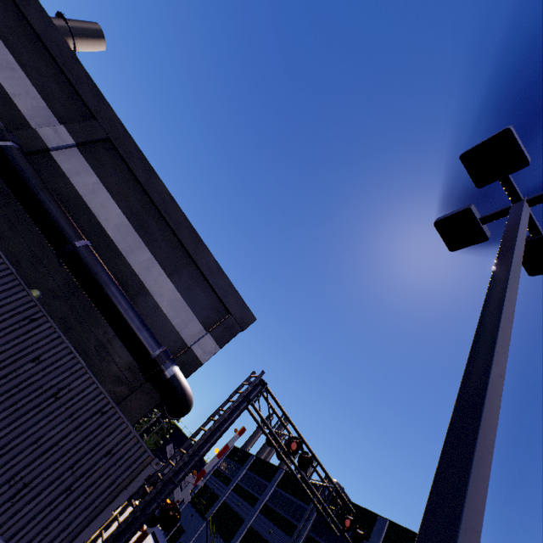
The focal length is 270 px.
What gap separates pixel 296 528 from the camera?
94.6 ft

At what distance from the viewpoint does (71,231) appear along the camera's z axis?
960 cm

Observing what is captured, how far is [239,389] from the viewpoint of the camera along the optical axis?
11.9 meters

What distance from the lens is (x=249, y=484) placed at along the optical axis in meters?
38.9

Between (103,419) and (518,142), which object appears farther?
(103,419)

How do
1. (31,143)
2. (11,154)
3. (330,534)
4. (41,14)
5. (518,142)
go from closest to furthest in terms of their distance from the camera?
(518,142) < (11,154) < (31,143) < (41,14) < (330,534)

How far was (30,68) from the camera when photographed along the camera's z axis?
1188cm

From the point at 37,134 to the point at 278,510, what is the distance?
41073 mm

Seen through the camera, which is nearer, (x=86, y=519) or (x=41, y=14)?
(x=86, y=519)

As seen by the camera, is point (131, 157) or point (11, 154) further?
point (131, 157)

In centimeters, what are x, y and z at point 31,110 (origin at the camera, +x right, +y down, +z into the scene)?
(-1006, -675, 1139)

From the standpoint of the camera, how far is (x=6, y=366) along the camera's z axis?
5.41 metres

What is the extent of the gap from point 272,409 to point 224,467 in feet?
143

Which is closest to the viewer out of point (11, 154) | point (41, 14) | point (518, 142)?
point (518, 142)

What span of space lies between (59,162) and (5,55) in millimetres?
5127

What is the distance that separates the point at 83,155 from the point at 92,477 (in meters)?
12.2

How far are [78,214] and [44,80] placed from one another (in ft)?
21.4

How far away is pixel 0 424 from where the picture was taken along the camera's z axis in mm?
5148

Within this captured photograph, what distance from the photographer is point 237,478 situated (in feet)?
134

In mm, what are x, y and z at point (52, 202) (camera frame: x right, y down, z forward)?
(-7712, -2431, 9547)

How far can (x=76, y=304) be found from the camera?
10258 mm

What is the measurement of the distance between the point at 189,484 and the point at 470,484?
12.8 meters

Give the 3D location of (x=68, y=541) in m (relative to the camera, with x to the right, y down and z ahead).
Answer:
(-3.87, 5.15, 5.18)
